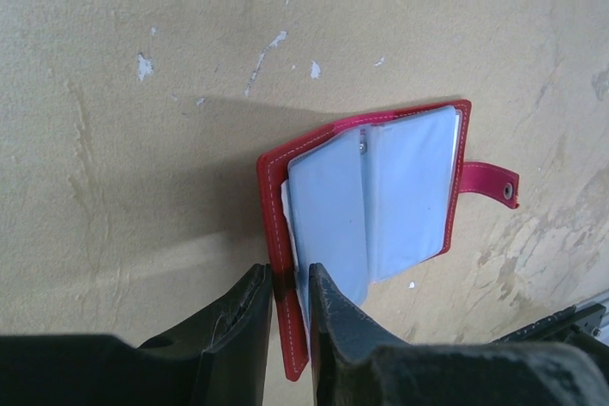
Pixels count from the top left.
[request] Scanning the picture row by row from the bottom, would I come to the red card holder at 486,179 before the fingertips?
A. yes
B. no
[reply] B
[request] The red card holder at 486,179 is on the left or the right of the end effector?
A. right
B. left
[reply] A
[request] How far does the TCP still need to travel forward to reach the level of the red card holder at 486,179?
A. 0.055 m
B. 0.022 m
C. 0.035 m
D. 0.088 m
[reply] D
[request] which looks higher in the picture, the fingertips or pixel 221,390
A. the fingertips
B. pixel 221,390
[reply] A
